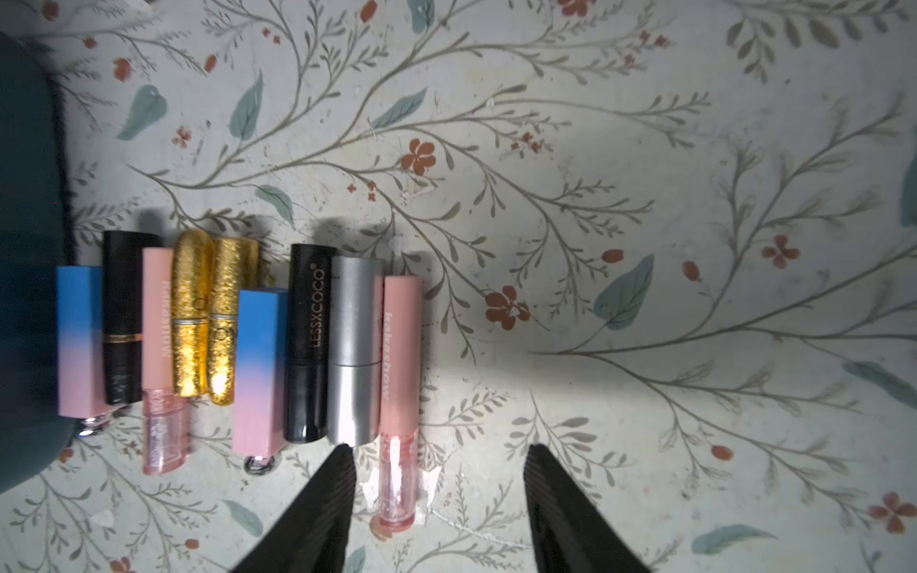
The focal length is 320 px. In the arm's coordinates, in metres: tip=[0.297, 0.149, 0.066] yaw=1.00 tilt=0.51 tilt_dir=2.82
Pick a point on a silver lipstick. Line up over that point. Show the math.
Silver lipstick: at (355, 347)
Spot straight below the gripper: (462, 400)
Offset right in the picture ≈ -0.043 m
Offset up in the picture ≈ 0.025 m
Picture right, in the arm's axes = (cos(yaw), sin(yaw)) = (cos(1.00), sin(1.00)) = (0.540, 0.841)
Picture up, in the arm's axes = (-sin(yaw), cos(yaw)) = (-0.841, 0.540)
Move = offset right × picture right + offset up × picture up = -0.043 × (0.540, 0.841) + 0.025 × (-0.841, 0.540) = (-0.044, -0.023) m
Target = tip + move = (0.297, 0.149) + (-0.044, -0.023) = (0.253, 0.126) m
Length of the move = √((-0.044)² + (-0.023)²) = 0.050 m
Lined up before the move (within 0.02 m)? 0.050 ≥ 0.02, so no
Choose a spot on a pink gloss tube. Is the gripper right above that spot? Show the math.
Pink gloss tube: at (401, 376)
Spot straight below the gripper: (462, 400)
Offset right in the picture ≈ -0.025 m
Offset up in the picture ≈ 0.013 m
Picture right, in the arm's axes = (cos(yaw), sin(yaw)) = (cos(1.00), sin(1.00)) = (0.540, 0.841)
Picture up, in the arm's axes = (-sin(yaw), cos(yaw)) = (-0.841, 0.540)
Move = offset right × picture right + offset up × picture up = -0.025 × (0.540, 0.841) + 0.013 × (-0.841, 0.540) = (-0.024, -0.014) m
Target = tip + move = (0.297, 0.149) + (-0.024, -0.014) = (0.273, 0.135) m
Length of the move = √((-0.024)² + (-0.014)²) = 0.028 m
Lined up (within 0.02 m)? 0.028 ≥ 0.02, so no
